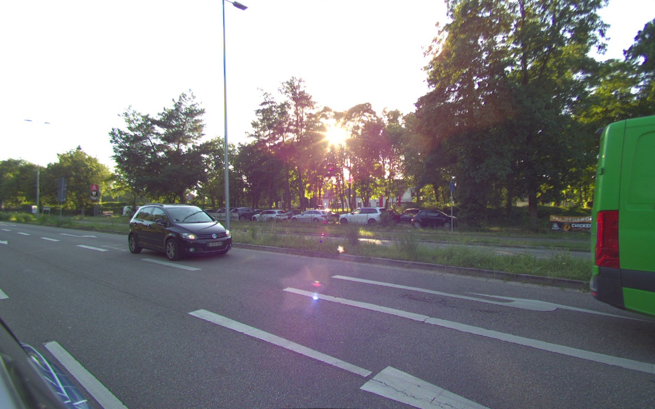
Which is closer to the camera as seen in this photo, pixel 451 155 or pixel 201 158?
pixel 451 155

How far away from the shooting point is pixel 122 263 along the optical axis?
9.20 metres

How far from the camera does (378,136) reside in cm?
4794

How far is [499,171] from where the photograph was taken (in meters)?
18.7

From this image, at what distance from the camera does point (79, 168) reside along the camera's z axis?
70413 millimetres

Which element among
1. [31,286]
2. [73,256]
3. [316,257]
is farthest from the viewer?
[73,256]

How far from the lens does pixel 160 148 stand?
39891mm

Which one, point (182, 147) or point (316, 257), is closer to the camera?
point (316, 257)

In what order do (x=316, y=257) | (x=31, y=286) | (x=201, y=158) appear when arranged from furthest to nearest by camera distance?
(x=201, y=158)
(x=316, y=257)
(x=31, y=286)

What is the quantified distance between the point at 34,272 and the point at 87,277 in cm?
193

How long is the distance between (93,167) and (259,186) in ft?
126

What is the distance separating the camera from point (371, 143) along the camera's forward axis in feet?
144

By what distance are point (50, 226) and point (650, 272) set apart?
36.2m

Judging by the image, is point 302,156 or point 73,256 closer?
point 73,256

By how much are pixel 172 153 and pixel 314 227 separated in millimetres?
21230

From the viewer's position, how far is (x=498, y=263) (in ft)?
24.4

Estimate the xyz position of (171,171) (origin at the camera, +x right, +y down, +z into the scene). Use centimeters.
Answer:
(-1603, -326, 3622)

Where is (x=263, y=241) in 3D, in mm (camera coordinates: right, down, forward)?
(-2081, 1321, 11976)

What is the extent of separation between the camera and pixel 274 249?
11042mm

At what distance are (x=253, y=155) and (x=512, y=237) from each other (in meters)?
46.1

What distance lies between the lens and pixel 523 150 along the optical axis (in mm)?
20769

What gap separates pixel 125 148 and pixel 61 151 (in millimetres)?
44269

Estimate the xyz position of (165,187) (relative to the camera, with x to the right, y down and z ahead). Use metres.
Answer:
(-20.35, -2.04, 44.14)
